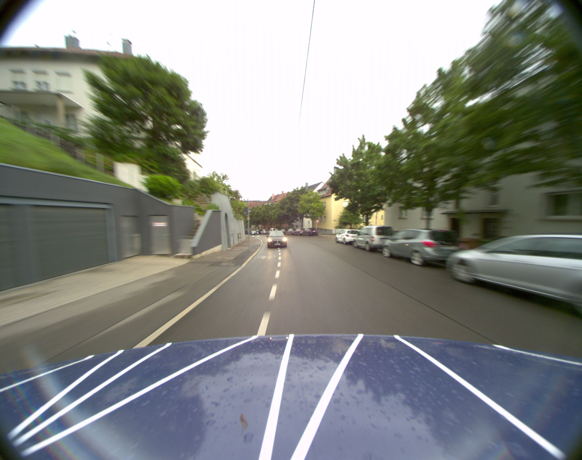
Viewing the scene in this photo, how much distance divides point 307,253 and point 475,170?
9.41 m

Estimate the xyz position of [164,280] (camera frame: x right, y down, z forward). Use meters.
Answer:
(-4.14, 1.57, 6.61)

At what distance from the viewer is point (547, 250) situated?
13.5 feet

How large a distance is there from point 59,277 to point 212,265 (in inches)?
185

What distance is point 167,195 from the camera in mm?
10082

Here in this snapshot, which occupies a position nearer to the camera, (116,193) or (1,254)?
(1,254)

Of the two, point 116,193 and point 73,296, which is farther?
point 116,193

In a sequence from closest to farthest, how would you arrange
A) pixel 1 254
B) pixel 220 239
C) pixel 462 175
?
pixel 1 254, pixel 462 175, pixel 220 239

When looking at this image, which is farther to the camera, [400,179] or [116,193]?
[400,179]

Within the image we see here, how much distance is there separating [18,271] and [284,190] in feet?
242

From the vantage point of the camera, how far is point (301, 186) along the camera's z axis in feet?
153

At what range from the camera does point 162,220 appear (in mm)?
9906

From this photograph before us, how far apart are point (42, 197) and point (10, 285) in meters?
2.48

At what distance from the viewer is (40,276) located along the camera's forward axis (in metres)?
6.04

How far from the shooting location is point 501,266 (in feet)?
15.4

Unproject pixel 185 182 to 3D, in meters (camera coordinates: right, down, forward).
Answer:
(-7.11, -3.33, 13.61)

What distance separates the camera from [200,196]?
1367cm

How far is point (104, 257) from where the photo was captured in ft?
26.8

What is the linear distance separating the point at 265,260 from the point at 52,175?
331 inches

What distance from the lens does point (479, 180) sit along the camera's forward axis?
8.05 metres

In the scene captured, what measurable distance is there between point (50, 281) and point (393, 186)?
57.0 feet

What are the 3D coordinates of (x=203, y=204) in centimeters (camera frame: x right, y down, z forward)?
(-590, -183, 1368)

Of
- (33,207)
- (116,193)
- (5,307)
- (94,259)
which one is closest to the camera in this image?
(5,307)
